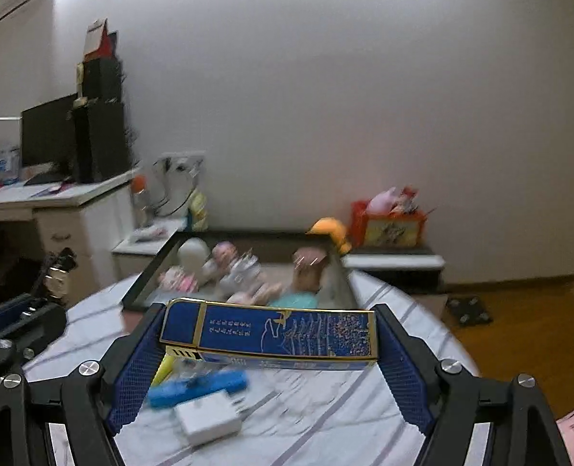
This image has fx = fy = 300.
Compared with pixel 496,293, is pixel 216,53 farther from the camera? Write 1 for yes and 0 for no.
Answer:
0
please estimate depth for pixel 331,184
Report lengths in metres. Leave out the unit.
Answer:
1.43
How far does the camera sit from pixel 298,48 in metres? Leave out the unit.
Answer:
1.19
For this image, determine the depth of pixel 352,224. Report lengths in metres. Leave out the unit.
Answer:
1.43
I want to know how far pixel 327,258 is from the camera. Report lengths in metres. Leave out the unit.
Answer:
0.51
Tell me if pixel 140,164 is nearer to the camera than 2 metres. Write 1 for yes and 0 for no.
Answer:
1
